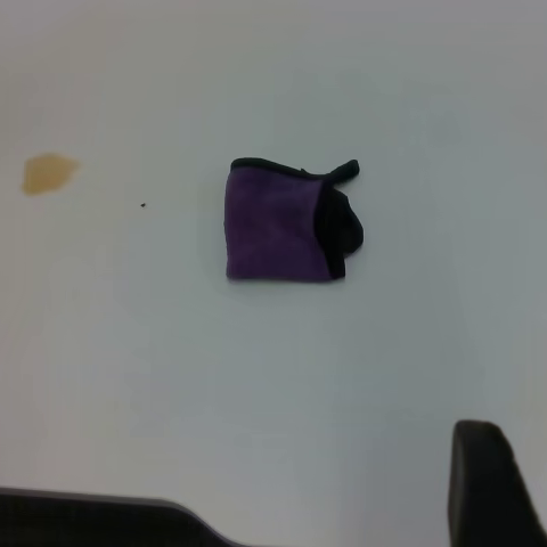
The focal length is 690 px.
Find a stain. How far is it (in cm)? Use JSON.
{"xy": [48, 173], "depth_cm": 60.7}
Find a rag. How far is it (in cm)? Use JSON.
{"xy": [285, 222], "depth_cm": 56.9}
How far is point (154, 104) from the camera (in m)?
0.656
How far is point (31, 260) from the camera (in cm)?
56.0
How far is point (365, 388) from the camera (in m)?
0.510
